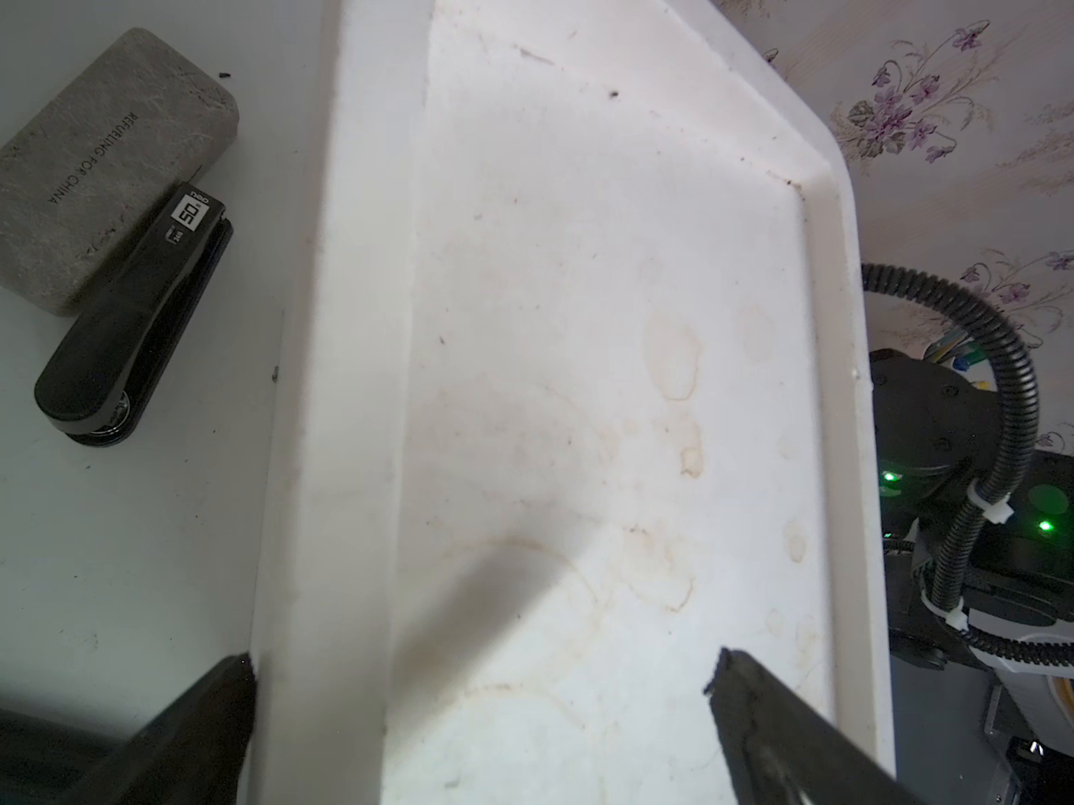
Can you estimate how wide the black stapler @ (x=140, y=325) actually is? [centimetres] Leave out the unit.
5.2
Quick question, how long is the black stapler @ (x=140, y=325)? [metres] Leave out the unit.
0.146
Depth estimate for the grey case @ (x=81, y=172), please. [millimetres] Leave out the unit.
258
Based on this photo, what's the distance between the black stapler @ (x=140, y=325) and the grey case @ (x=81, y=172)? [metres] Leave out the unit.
0.093
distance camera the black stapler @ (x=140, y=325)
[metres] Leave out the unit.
0.245
